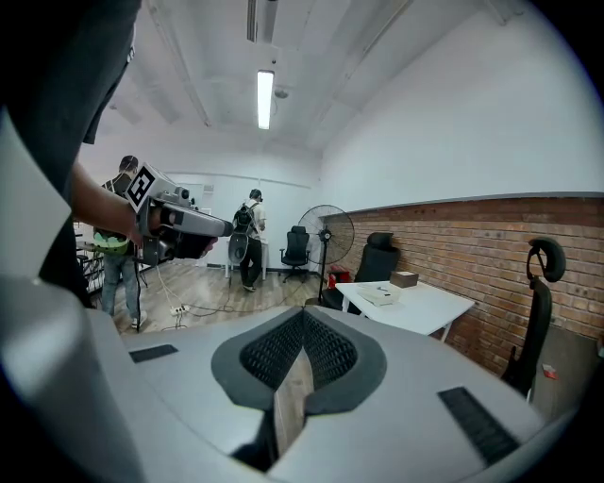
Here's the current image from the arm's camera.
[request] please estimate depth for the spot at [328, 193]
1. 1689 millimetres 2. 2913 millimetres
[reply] 2.
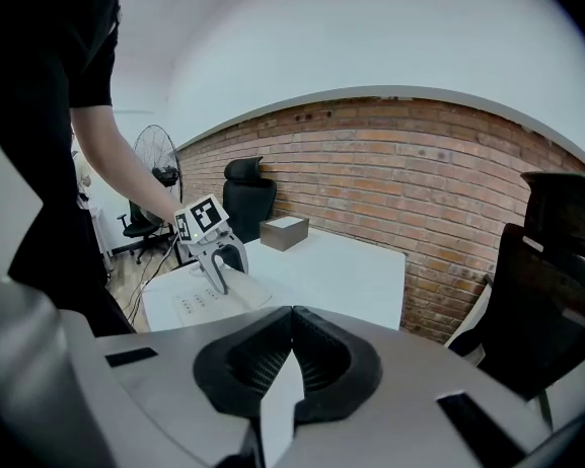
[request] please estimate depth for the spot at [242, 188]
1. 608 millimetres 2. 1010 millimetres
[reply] 2.
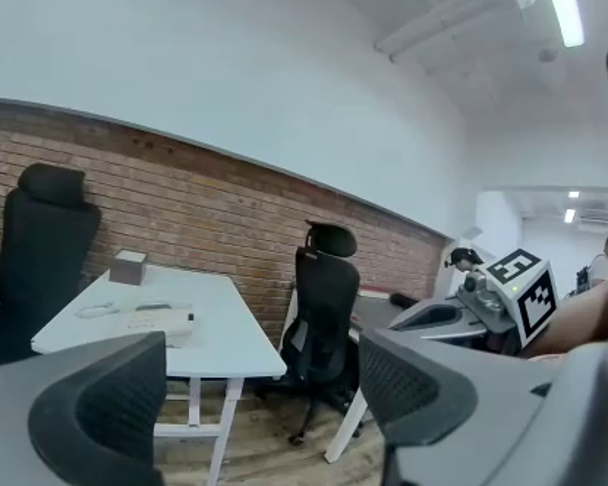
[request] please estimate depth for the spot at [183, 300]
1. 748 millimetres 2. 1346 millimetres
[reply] 1.
